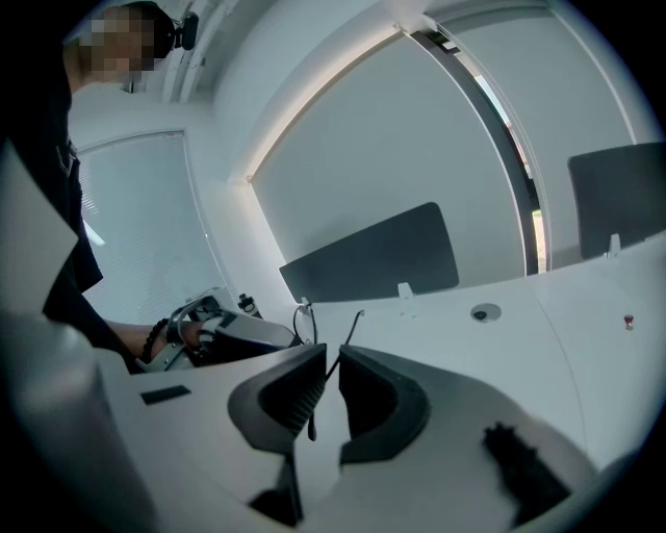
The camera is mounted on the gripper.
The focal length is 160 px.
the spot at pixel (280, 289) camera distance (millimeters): 979
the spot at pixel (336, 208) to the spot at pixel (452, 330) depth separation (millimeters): 367
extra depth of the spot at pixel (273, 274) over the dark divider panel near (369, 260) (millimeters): 483
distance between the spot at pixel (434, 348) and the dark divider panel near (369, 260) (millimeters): 304
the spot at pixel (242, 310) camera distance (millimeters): 629
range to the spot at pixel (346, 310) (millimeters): 560
